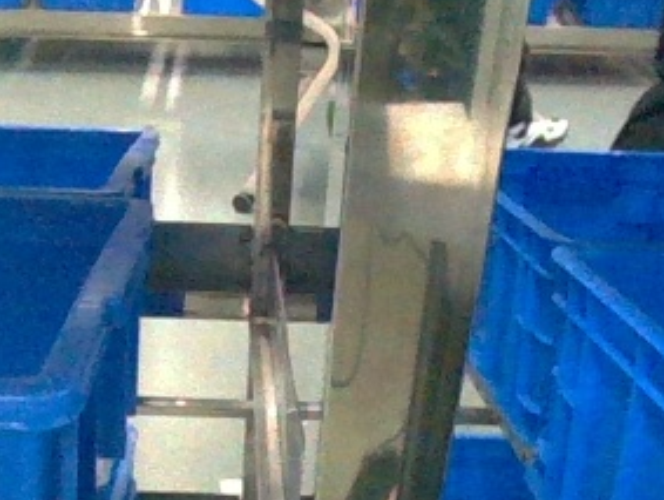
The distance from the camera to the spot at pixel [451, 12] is 21 cm.
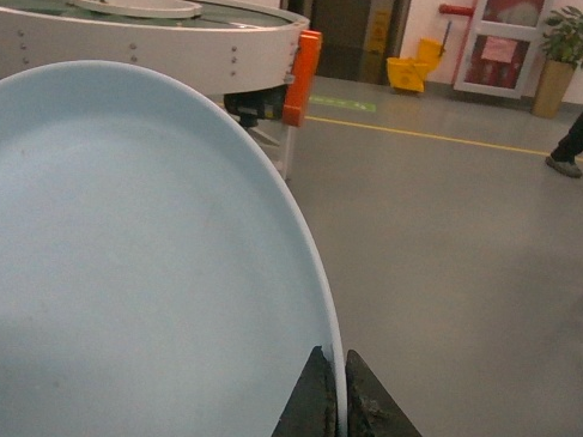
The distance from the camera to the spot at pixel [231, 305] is 11 cm.
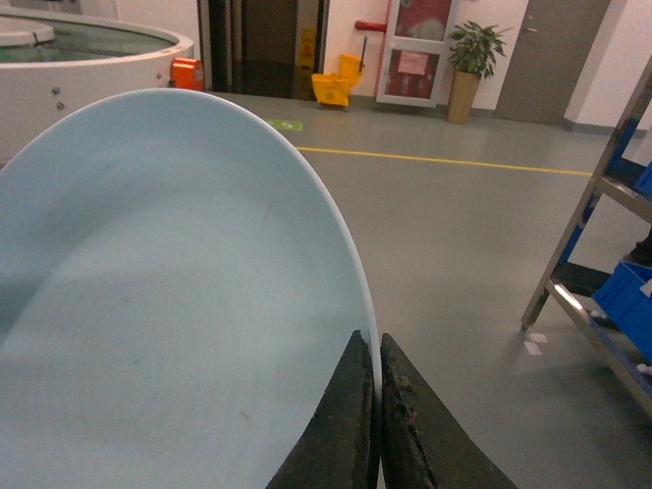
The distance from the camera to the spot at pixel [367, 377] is 8 cm.
